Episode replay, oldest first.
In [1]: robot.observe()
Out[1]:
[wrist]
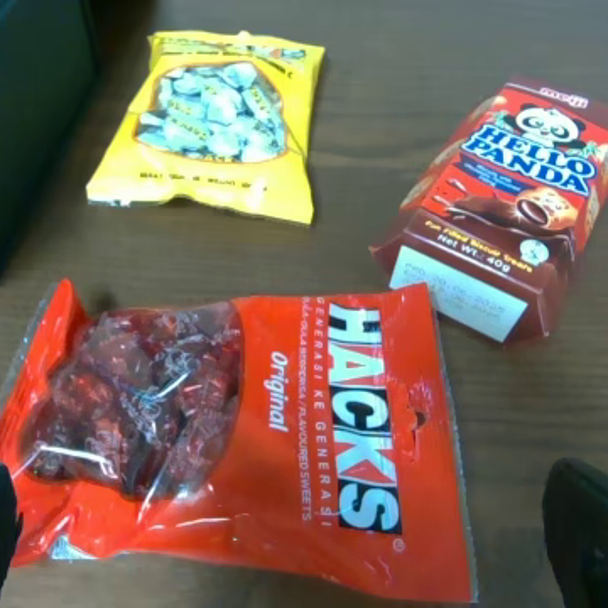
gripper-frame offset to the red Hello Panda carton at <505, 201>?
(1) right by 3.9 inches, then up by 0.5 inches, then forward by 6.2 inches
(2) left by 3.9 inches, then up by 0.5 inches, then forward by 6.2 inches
1
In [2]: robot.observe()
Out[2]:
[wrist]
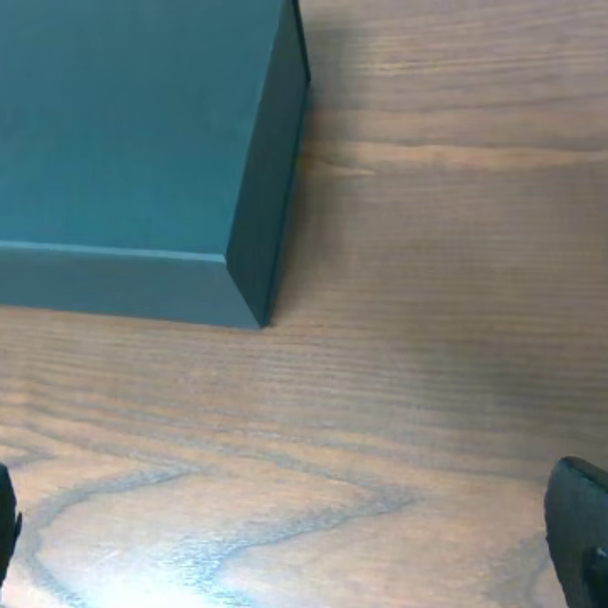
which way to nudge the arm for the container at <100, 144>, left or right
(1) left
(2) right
1
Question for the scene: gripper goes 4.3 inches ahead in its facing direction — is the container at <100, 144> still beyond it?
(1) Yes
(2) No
1
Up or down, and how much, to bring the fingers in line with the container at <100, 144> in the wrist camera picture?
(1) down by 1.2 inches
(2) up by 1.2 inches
2
